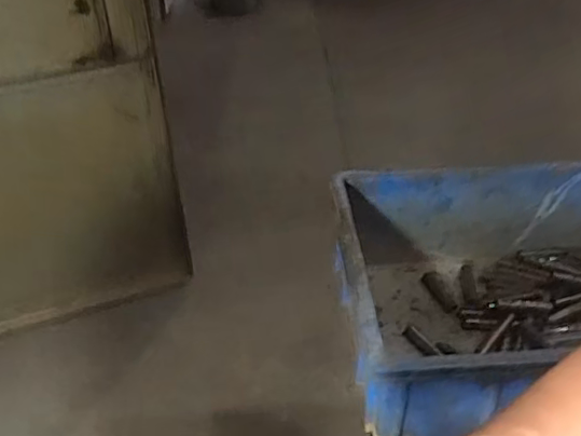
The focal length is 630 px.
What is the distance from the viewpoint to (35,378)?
5.632 feet

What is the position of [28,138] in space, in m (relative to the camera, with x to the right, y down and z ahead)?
(-0.685, -0.207, 1.691)

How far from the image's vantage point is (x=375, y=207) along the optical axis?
36.38 inches

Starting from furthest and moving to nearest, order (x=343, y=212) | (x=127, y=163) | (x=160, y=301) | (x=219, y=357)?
(x=160, y=301)
(x=127, y=163)
(x=219, y=357)
(x=343, y=212)

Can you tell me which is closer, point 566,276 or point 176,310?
point 566,276

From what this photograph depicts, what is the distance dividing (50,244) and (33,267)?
0.089m

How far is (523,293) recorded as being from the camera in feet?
3.033

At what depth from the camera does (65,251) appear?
1.987m

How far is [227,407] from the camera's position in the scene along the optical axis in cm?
162.1

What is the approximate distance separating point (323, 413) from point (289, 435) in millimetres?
105

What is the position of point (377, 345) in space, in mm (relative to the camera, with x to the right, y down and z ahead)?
(88, 128, 628)

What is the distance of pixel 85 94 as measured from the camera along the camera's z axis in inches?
63.71

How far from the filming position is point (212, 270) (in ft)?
7.291

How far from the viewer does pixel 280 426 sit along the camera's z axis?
5.327 feet

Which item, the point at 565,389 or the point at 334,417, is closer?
the point at 565,389

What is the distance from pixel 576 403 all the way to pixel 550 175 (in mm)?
611

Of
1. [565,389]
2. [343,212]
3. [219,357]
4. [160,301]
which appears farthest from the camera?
[160,301]

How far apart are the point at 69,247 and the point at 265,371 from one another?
0.743m

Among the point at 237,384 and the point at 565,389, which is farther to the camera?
the point at 237,384

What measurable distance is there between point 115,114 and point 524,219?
1149mm

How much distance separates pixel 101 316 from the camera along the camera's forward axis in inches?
76.75

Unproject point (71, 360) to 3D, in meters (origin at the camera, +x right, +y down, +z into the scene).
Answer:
(-0.608, 0.398, 1.779)

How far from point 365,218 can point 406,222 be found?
0.218ft
